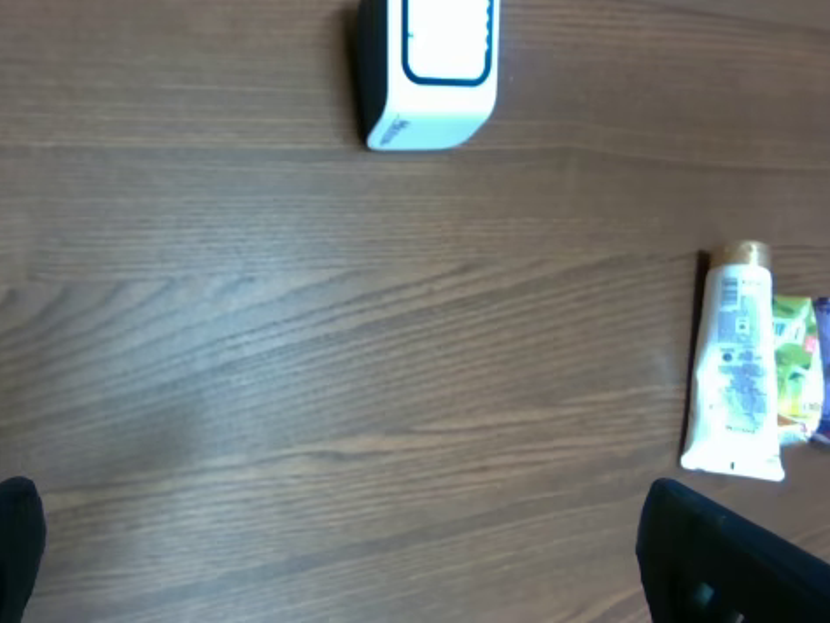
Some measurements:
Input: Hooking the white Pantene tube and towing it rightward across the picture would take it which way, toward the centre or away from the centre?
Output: away from the centre
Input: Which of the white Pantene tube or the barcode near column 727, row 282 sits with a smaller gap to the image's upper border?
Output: the barcode
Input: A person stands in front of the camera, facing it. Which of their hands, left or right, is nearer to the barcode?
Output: left
